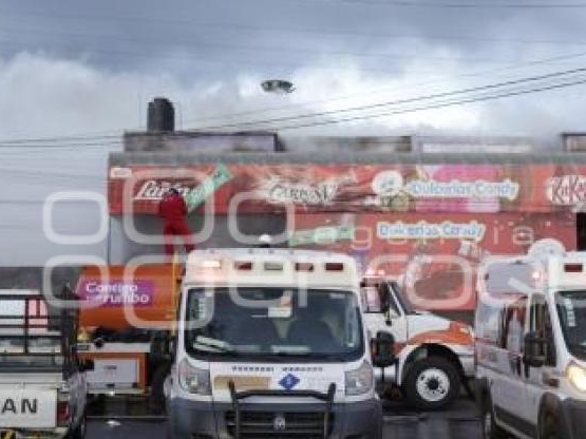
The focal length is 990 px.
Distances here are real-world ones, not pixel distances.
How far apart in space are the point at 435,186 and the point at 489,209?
5.17ft

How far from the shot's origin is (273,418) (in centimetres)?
878

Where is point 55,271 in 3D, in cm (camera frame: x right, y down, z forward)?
(-927, 205, 3896)

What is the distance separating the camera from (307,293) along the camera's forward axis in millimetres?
9901

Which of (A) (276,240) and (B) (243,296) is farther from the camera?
(A) (276,240)

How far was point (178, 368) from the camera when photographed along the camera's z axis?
925 cm

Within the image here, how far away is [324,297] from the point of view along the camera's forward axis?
32.5 ft

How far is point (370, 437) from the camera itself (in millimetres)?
8946

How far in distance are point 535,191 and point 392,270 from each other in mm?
4404

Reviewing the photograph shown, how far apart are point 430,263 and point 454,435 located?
1212 centimetres

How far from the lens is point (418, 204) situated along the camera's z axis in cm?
2634

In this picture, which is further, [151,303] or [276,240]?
[276,240]

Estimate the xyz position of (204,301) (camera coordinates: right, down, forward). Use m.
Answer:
(-0.88, 0.81, 9.78)

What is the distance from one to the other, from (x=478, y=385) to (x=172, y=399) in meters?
5.06

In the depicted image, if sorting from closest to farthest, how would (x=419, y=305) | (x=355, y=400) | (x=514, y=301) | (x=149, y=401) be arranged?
1. (x=355, y=400)
2. (x=514, y=301)
3. (x=149, y=401)
4. (x=419, y=305)

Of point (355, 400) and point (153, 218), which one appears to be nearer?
point (355, 400)

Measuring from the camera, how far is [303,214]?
1045 inches

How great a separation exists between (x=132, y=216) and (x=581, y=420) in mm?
19564

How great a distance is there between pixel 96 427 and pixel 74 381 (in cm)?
416

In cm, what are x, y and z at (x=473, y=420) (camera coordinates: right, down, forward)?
(297, 331, 1602)

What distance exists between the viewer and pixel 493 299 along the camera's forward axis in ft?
40.5

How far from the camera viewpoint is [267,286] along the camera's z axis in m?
9.89

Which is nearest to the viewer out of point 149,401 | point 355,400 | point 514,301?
point 355,400
